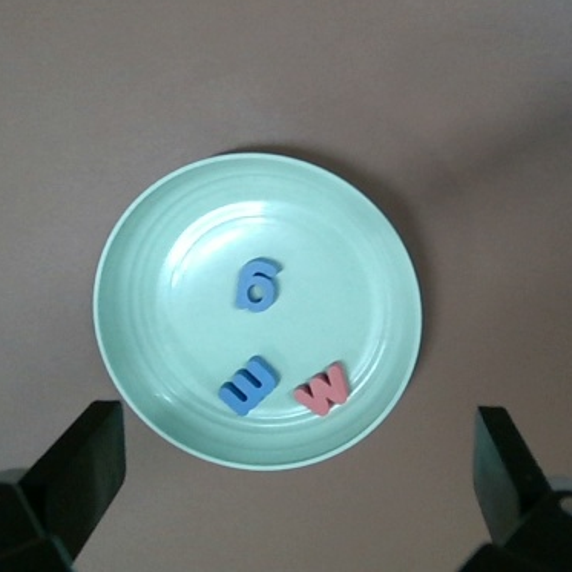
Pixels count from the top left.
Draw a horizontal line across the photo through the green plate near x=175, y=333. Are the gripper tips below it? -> yes
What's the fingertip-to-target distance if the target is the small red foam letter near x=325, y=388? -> approx. 219 millimetres
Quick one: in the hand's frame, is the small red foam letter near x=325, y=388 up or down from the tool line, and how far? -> 69 millimetres down
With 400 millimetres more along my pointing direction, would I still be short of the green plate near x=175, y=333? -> no
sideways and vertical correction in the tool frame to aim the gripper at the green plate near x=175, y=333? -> 96 millimetres left and 36 millimetres down
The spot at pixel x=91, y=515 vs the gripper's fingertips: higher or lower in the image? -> lower
